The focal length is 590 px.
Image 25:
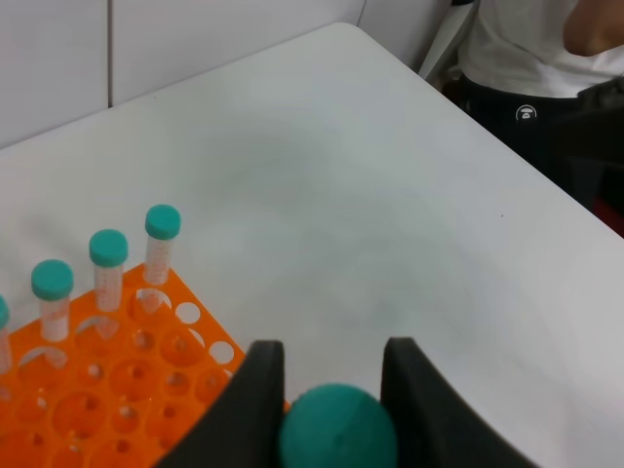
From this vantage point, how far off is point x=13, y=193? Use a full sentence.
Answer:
From where the picture was taken, point x=13, y=193 is about 0.417m away.
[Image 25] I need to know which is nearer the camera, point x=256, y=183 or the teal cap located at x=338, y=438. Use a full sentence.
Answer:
Of point x=256, y=183 and the teal cap located at x=338, y=438, the shallower in depth is the teal cap located at x=338, y=438.
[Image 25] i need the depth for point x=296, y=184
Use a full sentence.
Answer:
From where the picture was taken, point x=296, y=184 is about 0.493m away.
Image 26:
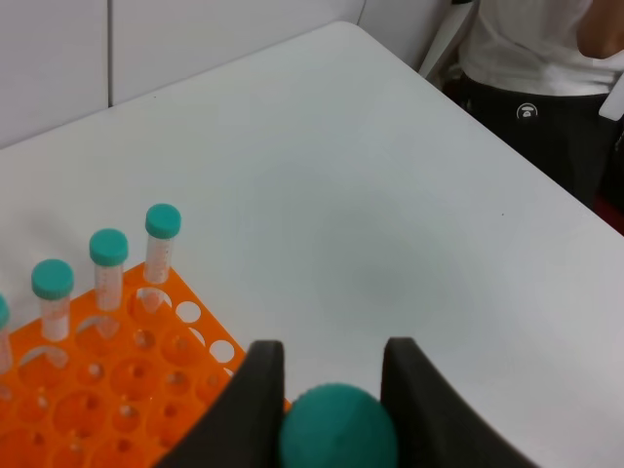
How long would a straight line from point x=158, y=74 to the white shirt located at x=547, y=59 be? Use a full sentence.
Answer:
A string stretched from point x=158, y=74 to the white shirt located at x=547, y=59 would measure 0.465m.
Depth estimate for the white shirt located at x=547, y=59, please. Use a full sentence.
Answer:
The camera's distance to the white shirt located at x=547, y=59 comes out to 0.711m.
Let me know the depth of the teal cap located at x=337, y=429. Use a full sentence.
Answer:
From the viewpoint of this photo, the teal cap located at x=337, y=429 is 0.093m away.
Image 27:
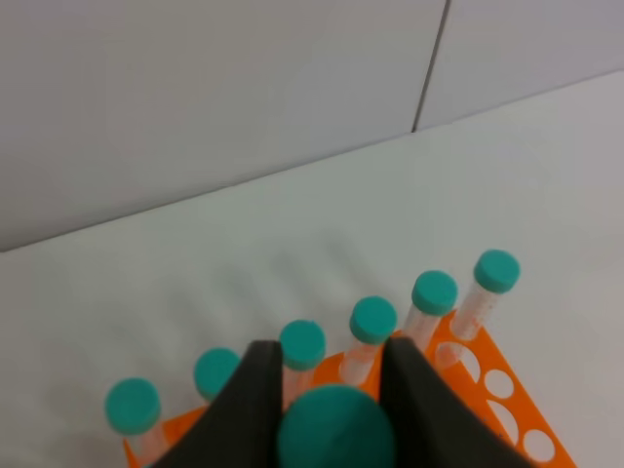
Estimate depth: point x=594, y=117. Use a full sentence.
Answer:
Looking through the camera, point x=594, y=117 is about 0.494m away.
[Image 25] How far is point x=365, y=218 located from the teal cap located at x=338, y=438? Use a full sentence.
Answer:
As the crow flies, point x=365, y=218 to the teal cap located at x=338, y=438 is 0.400m.
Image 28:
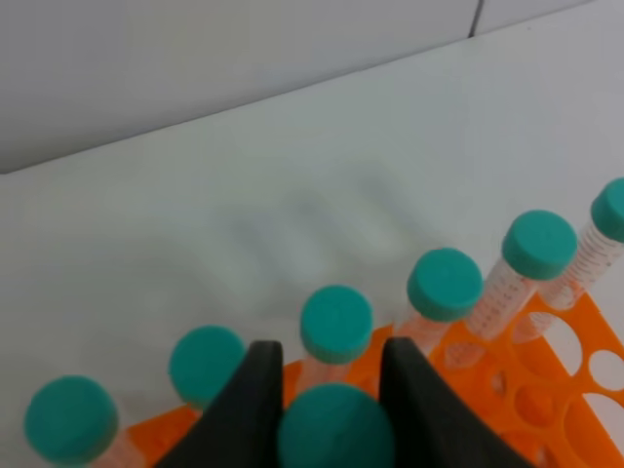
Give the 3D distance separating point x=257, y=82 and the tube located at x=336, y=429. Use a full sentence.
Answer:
Point x=257, y=82 and the tube located at x=336, y=429 sit about 0.346m from each other.
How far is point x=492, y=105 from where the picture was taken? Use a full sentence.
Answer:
The camera is separated from point x=492, y=105 by 0.415m.
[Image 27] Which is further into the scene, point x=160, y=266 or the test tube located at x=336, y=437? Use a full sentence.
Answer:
Of point x=160, y=266 and the test tube located at x=336, y=437, the more distant from the viewpoint is point x=160, y=266.
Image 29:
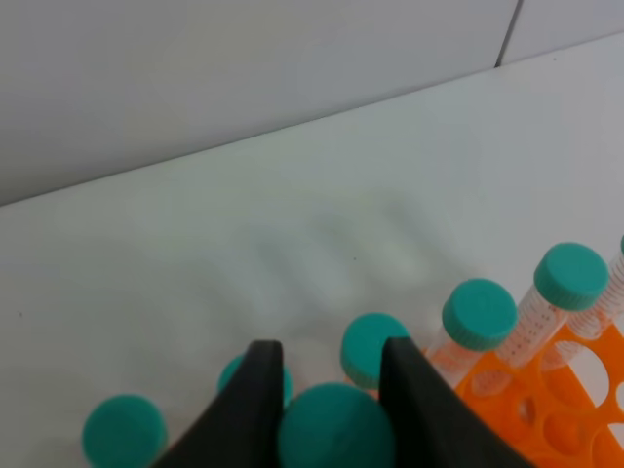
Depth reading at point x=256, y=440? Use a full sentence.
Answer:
In camera coordinates, point x=256, y=440 has a depth of 0.086m.
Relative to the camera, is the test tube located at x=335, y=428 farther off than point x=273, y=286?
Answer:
no
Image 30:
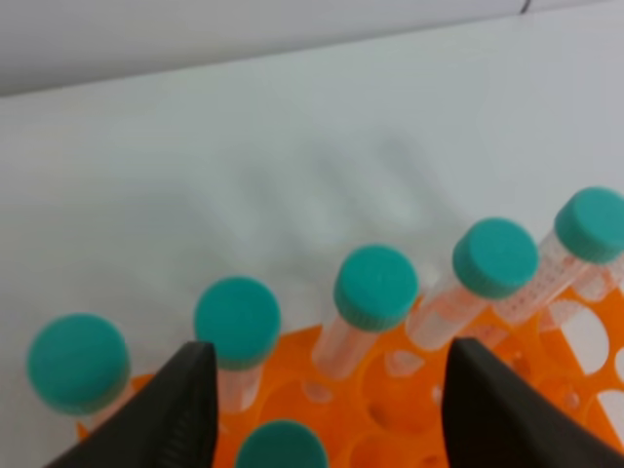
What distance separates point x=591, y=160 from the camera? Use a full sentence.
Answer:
Along the camera's viewing axis, point x=591, y=160 is 0.367m out.
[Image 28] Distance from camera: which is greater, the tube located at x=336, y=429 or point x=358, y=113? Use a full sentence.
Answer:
Comparing how far the tube located at x=336, y=429 and point x=358, y=113 are from the camera, the farther is point x=358, y=113.
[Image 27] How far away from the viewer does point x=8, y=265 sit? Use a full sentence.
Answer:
Looking through the camera, point x=8, y=265 is about 0.351m away.
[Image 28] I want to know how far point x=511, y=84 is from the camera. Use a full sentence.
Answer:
The estimated depth of point x=511, y=84 from the camera is 0.427m.
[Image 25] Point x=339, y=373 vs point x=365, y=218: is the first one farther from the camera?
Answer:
no
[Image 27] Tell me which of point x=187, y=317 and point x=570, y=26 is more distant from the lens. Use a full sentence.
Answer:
For point x=187, y=317 versus point x=570, y=26, the deeper object is point x=570, y=26.
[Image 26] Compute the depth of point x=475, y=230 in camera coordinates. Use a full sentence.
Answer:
From where the picture was taken, point x=475, y=230 is about 0.513m away.
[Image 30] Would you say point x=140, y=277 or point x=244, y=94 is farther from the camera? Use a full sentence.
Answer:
Of point x=140, y=277 and point x=244, y=94, the one with the larger depth is point x=244, y=94.
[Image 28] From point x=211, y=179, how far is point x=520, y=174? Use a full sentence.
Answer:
From point x=211, y=179 to point x=520, y=174 it is 0.197m.
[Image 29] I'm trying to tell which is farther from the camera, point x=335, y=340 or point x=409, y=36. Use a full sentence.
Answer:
From the camera's viewpoint, the farther of point x=335, y=340 and point x=409, y=36 is point x=409, y=36.
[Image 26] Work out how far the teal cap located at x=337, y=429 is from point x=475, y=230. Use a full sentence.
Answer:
As the crow flies, the teal cap located at x=337, y=429 to point x=475, y=230 is 0.442m.
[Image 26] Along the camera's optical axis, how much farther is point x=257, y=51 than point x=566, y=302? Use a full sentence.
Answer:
Point x=257, y=51 sits deeper in the scene than point x=566, y=302, by 0.101m.
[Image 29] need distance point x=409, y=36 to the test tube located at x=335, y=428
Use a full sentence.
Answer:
The distance from point x=409, y=36 to the test tube located at x=335, y=428 is 0.367m.
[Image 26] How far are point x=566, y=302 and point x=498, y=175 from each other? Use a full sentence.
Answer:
A string stretched from point x=566, y=302 to point x=498, y=175 would measure 0.143m.
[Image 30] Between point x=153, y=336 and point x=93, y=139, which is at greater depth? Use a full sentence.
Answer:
Seen from the camera, of point x=153, y=336 and point x=93, y=139 the further one is point x=93, y=139.
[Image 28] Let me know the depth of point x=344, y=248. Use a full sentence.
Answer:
Along the camera's viewing axis, point x=344, y=248 is 0.348m out.
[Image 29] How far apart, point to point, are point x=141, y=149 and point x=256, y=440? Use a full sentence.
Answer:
Between point x=141, y=149 and point x=256, y=440, the distance is 0.345m.
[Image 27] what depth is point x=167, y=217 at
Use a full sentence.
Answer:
The depth of point x=167, y=217 is 0.384m.
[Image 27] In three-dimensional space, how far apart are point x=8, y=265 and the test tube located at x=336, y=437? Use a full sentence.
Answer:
The vector from point x=8, y=265 to the test tube located at x=336, y=437 has a length of 0.316m.
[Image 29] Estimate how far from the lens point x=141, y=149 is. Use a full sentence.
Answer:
From where the picture was taken, point x=141, y=149 is about 0.402m away.
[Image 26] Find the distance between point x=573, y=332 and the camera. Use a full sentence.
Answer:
The range from the camera to point x=573, y=332 is 0.466m.
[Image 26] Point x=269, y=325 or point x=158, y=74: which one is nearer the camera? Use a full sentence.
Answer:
Of point x=269, y=325 and point x=158, y=74, nearest the camera position is point x=269, y=325.
